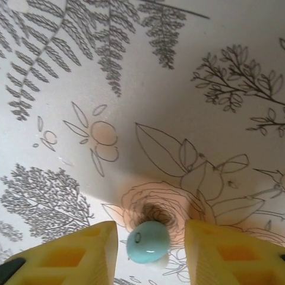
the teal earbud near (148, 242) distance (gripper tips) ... 0.5 cm.
